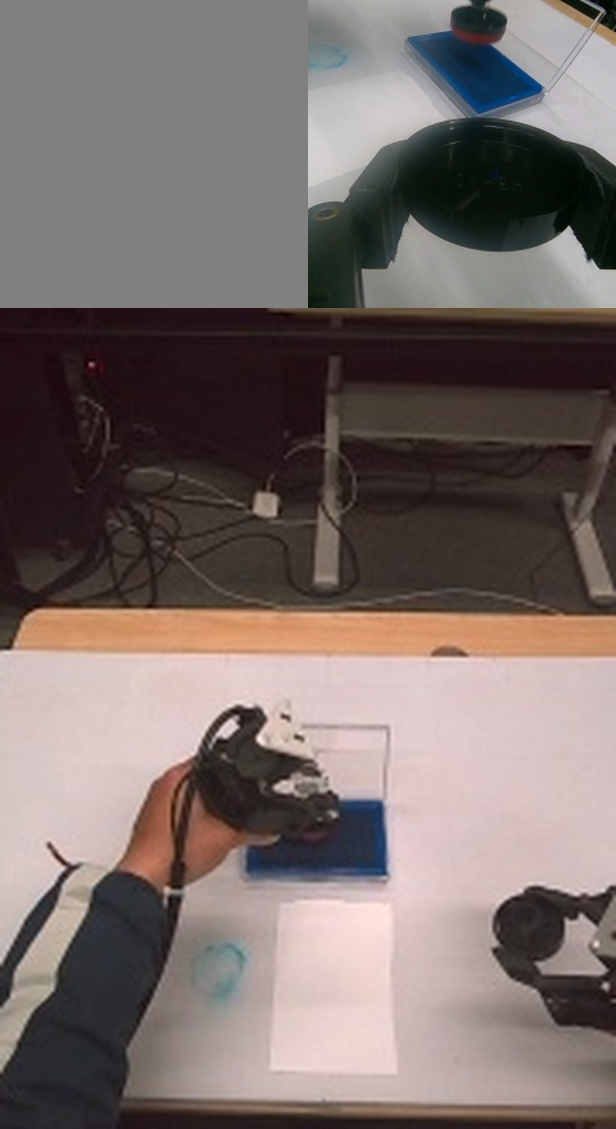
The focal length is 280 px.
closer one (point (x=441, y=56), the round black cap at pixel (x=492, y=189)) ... round black cap at pixel (x=492, y=189)
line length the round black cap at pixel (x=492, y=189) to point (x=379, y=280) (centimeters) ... 9.3
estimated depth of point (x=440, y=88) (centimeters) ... 27.4
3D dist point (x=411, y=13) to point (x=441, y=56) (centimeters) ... 13.2
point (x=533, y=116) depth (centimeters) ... 27.2
